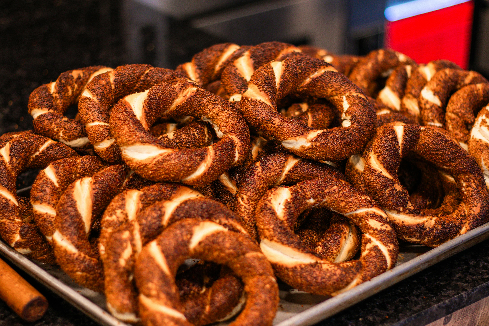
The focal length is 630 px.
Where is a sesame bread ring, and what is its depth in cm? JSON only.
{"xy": [306, 258], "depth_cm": 57.0}
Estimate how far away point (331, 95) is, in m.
0.675
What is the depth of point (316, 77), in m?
0.669
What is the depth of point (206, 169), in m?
0.579
